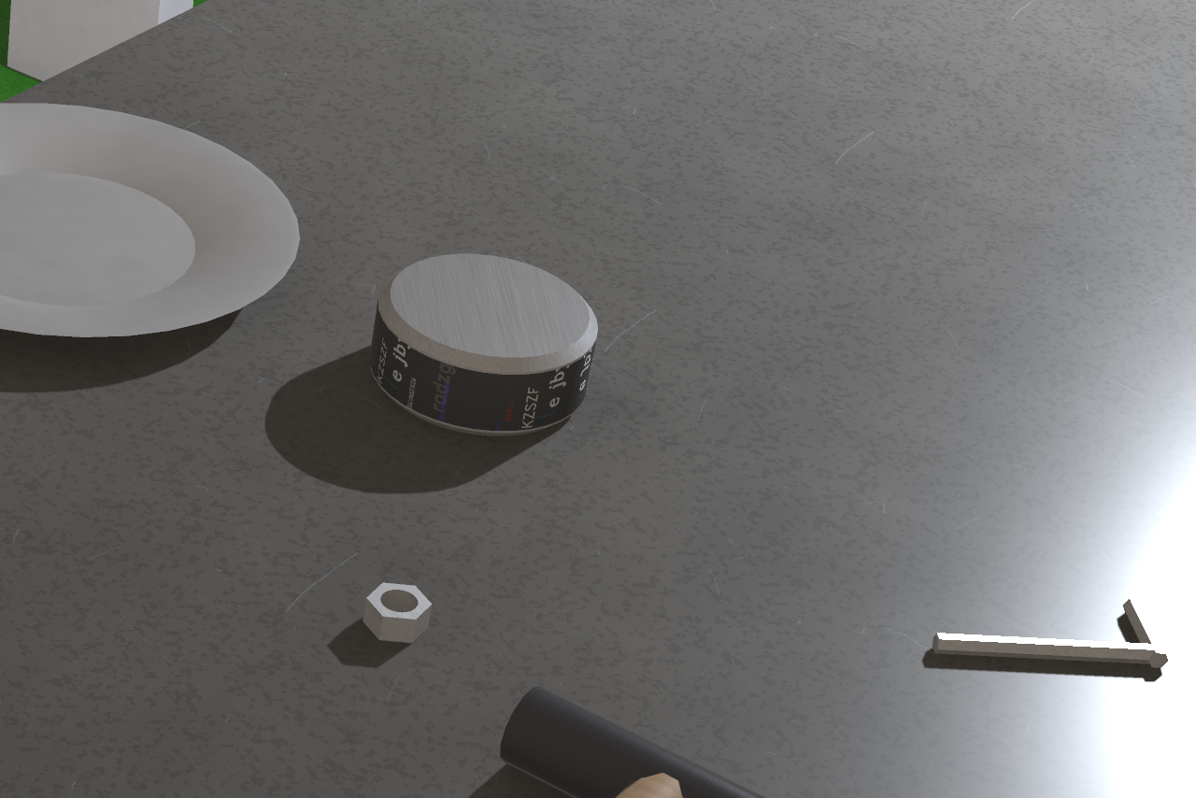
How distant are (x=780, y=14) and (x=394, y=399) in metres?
0.46

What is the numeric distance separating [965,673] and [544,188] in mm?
354

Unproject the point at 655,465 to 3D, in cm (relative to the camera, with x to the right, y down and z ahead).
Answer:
(2.2, 2.5, 107.6)

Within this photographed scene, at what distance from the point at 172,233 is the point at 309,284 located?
2.41 inches

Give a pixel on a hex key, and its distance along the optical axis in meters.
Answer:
(1063, 647), 1.008 meters

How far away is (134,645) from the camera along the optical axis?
3.056 feet

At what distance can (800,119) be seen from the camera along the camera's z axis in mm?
1357

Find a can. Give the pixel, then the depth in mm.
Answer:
[483,344], 1062 mm

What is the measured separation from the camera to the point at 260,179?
1185mm

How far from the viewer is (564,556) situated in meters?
1.01

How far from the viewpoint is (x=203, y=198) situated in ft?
3.86

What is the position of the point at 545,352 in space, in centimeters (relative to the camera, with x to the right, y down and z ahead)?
(-2.0, -1.7, 106.4)

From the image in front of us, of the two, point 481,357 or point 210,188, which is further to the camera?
point 210,188

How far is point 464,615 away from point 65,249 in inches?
10.41

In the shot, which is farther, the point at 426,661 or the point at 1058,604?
the point at 1058,604

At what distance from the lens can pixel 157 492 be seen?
100.7cm

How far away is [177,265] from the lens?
1135 mm

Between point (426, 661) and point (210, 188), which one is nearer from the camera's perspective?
point (426, 661)

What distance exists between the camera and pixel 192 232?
1.16 meters
